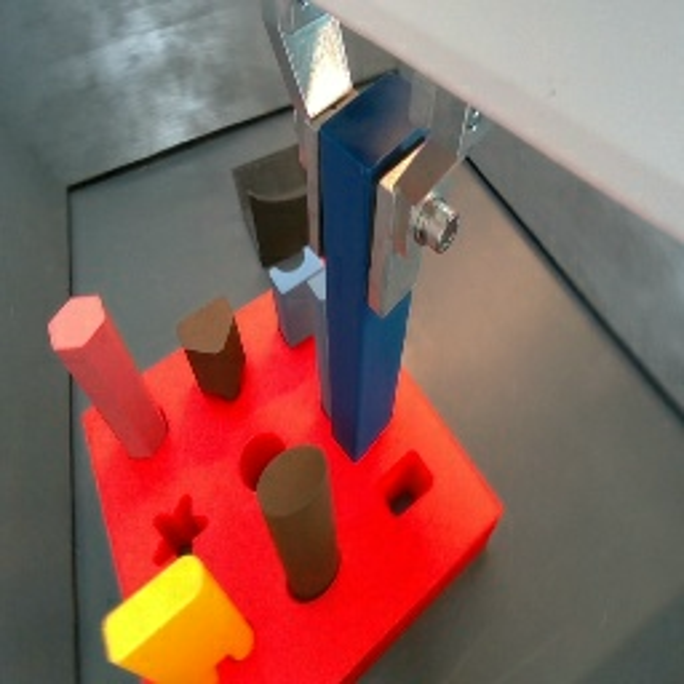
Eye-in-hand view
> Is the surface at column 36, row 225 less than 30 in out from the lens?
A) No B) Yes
B
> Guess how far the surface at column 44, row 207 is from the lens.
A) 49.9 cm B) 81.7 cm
A
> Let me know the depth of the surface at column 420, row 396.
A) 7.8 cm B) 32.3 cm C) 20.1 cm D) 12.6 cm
B
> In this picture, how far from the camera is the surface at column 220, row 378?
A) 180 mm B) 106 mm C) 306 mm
C
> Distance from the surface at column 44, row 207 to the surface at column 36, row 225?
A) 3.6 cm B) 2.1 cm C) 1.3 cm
A
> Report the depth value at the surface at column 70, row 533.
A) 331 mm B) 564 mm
A
